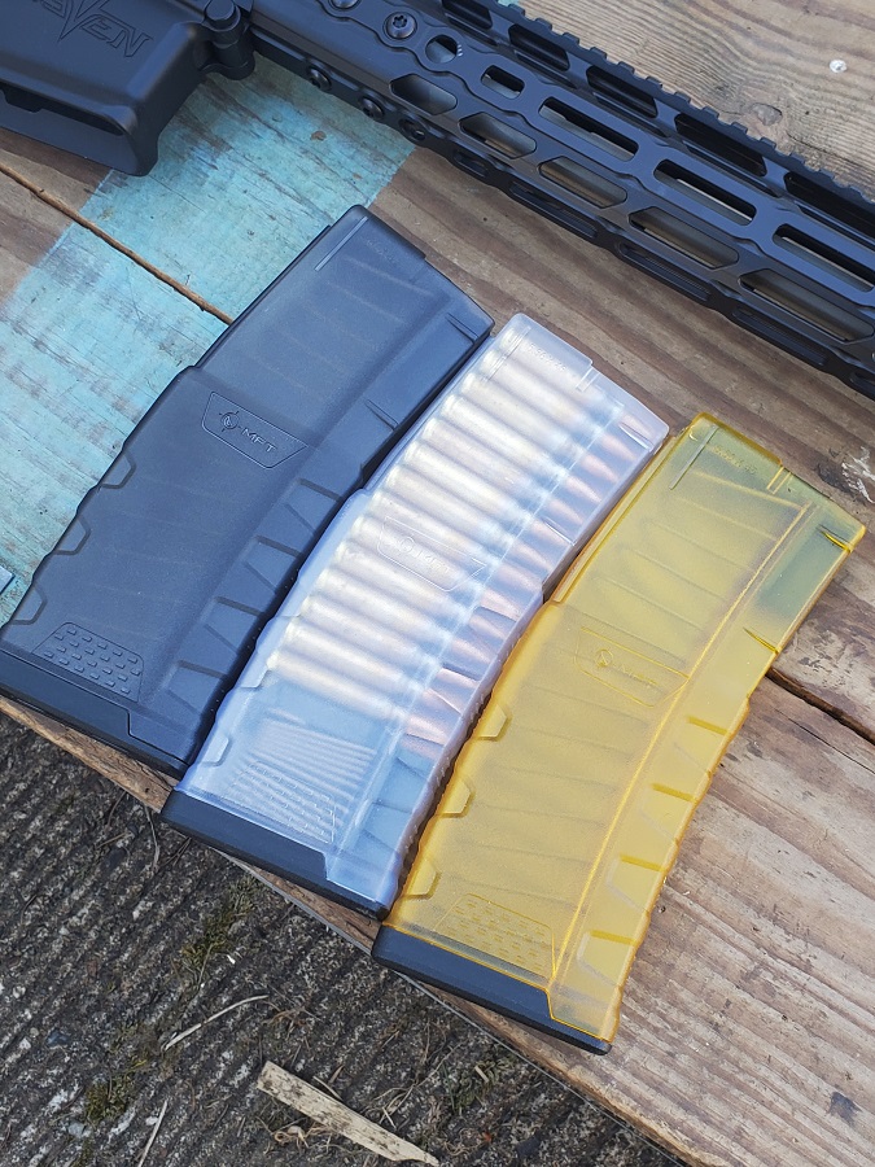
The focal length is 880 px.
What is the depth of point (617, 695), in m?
0.252
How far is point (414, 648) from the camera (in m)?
0.259
